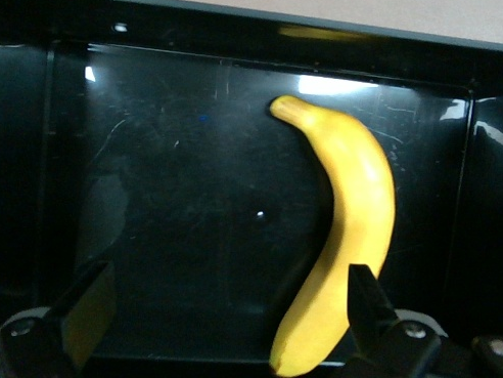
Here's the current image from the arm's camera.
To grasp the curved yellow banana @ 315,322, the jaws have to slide right.
